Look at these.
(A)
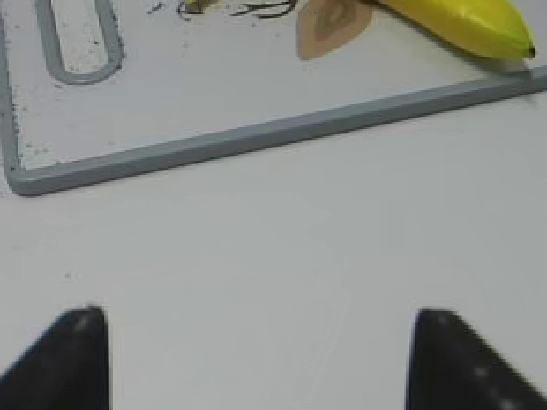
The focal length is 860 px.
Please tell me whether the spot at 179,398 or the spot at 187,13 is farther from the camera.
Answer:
the spot at 187,13
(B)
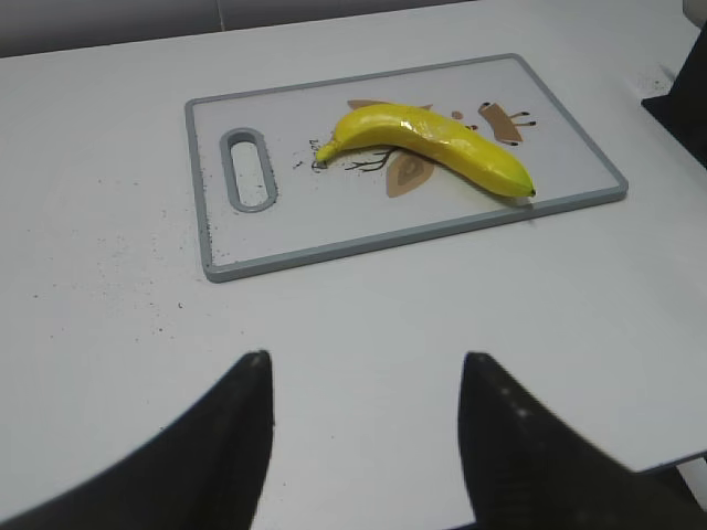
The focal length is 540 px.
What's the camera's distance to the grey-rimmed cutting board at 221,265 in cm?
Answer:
42.3 cm
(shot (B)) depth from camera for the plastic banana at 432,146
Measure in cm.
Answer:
46.8 cm
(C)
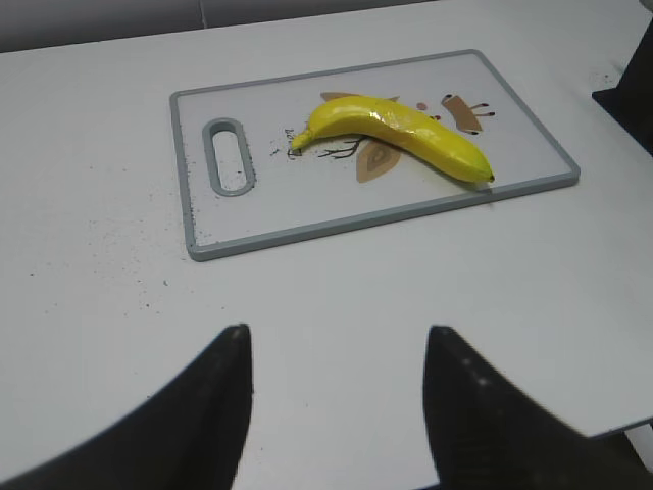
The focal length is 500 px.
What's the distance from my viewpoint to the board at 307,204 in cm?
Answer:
44.7 cm
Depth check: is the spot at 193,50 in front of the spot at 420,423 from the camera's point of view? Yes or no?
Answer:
no
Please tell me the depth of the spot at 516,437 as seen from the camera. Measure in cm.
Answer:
7.3 cm
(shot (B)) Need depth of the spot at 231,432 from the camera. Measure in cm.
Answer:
8.7 cm
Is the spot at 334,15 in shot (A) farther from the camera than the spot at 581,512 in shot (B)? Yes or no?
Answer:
yes
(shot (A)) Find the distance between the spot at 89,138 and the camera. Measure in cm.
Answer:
43.0 cm
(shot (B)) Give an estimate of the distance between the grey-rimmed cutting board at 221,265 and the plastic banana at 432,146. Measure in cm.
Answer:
20.4 cm
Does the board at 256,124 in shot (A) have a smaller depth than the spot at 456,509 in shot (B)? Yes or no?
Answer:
no
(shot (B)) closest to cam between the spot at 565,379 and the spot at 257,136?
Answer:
the spot at 565,379
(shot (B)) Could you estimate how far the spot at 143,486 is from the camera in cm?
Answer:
6.9 cm
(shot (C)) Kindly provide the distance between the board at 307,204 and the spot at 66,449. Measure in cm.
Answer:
25.3 cm
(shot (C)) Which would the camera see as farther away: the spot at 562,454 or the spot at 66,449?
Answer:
the spot at 66,449
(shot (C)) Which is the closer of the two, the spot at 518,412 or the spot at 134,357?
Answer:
the spot at 518,412
